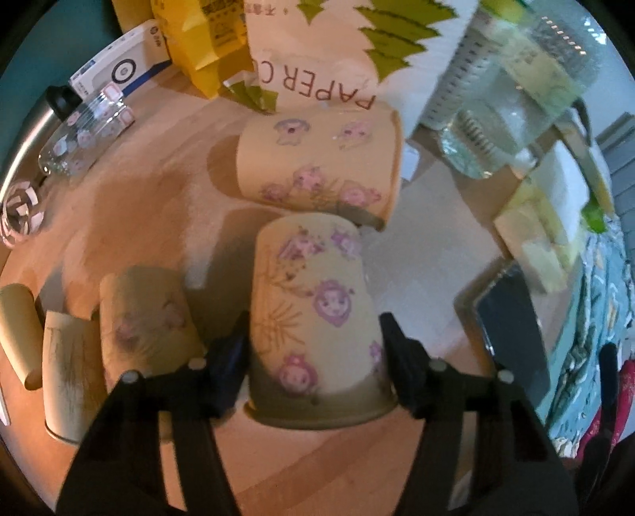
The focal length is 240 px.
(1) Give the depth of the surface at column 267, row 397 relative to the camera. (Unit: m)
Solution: About 0.079 m.
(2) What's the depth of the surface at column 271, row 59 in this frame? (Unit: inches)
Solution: About 4.9 in.
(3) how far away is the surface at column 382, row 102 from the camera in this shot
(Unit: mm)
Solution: About 127 mm.
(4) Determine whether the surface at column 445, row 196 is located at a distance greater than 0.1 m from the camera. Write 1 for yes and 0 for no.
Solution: 1
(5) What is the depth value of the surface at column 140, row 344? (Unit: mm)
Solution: About 83 mm.
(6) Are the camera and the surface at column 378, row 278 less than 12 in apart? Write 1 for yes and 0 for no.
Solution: 1
